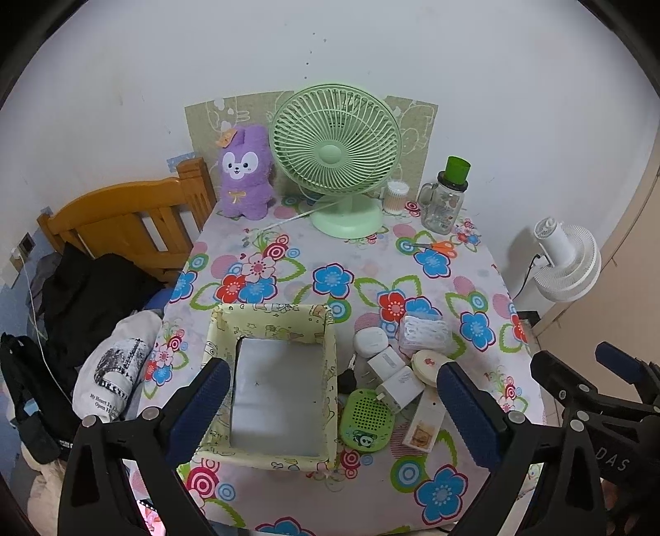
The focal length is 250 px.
Which is nearer in depth, point (489,412) or point (233,199)?
point (489,412)
What depth does the camera see point (368,402) at?
around 329 millimeters
What is the depth value of point (373,441)?
around 294 millimeters
Point (207,318) or point (451,370): which one is farther away from the camera?
point (207,318)
How far is point (144,222) from where the picture was taken?
around 656 millimeters
